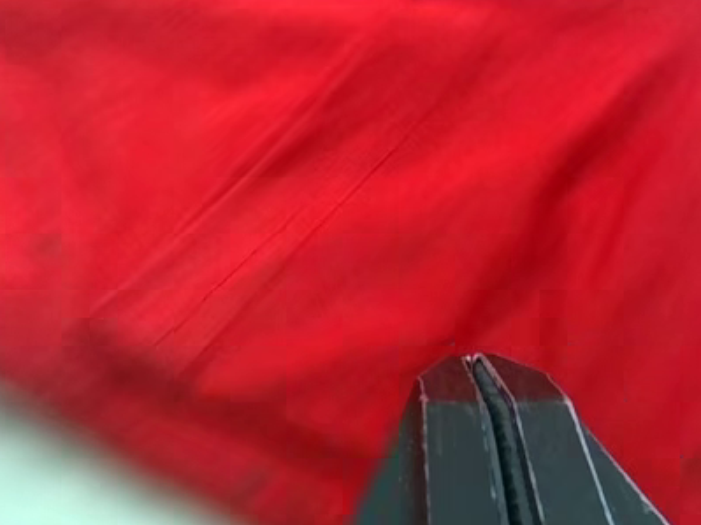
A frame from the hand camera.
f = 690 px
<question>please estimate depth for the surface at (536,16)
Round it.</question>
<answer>approximately 14 centimetres</answer>
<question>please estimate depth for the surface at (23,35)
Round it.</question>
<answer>approximately 16 centimetres</answer>
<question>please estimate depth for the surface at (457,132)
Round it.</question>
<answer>approximately 13 centimetres</answer>
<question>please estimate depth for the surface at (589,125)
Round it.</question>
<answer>approximately 13 centimetres</answer>
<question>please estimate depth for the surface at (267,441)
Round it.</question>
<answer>approximately 10 centimetres</answer>
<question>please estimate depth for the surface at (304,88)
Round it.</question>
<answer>approximately 13 centimetres</answer>
